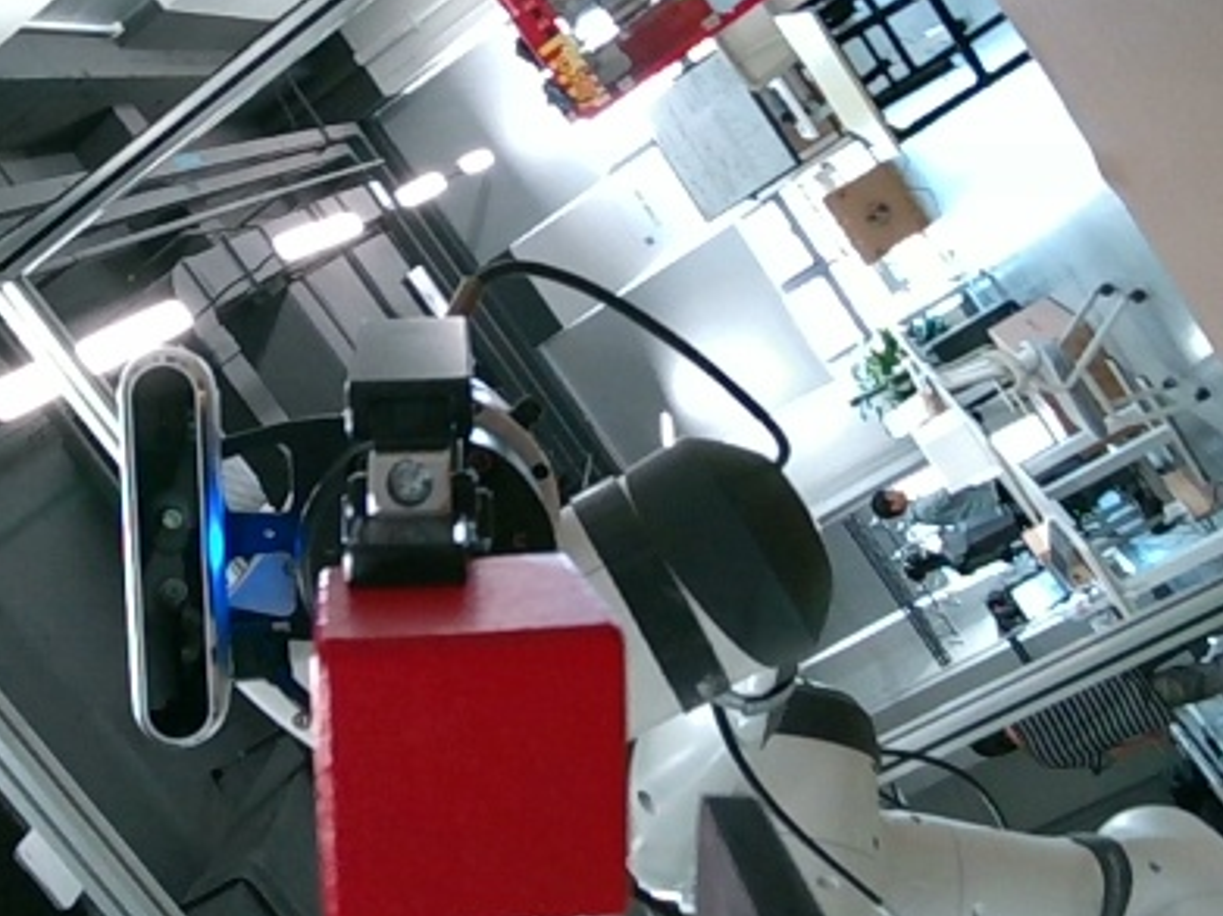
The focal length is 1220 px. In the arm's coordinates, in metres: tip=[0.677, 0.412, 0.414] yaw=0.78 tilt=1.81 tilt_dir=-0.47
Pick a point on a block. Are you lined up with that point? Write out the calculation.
Block: at (477, 751)
Where the gripper would land if lowered straight down: right of the picture
Offset right in the picture: about 0.010 m (measured parallel to the ground, though from here the point appears left of the landing spot)
Offset up in the picture: about -0.011 m
Picture right, in the arm's axes = (cos(yaw), sin(yaw)) = (cos(0.78), sin(0.78)) = (0.711, 0.703)
Picture up, in the arm's axes = (-sin(yaw), cos(yaw)) = (-0.703, 0.711)
Move = offset right * picture right + offset up * picture up = 0.010 * (0.711, 0.703) + (-0.011) * (-0.703, 0.711) = (0.015, -0.001) m
Target = tip + move = (0.677, 0.412) + (0.015, -0.001) = (0.692, 0.411) m
Distance to move = sqrt(0.015^2 + (-0.001)^2) = 0.015 m
Lined up (within 0.02 m)? 0.015 < 0.02, so yes
